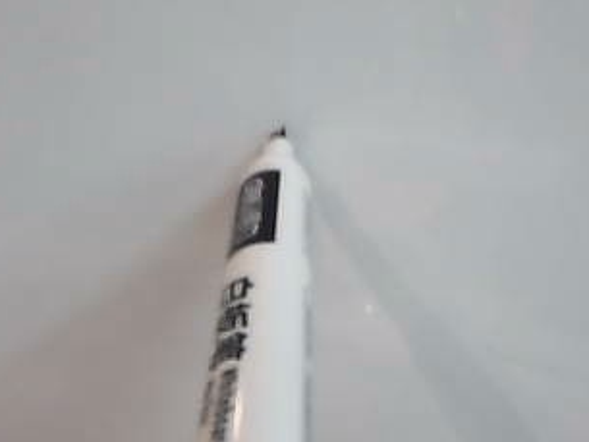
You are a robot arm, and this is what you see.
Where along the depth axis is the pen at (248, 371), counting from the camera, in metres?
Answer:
around 0.117 meters
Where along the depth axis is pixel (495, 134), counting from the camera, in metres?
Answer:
around 0.185 meters
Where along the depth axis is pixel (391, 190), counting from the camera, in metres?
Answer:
around 0.198 meters
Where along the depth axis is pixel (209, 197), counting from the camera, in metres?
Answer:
around 0.218 meters
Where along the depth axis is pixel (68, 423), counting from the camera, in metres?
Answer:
around 0.257 meters
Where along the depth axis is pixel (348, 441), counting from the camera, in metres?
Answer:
around 0.220 meters
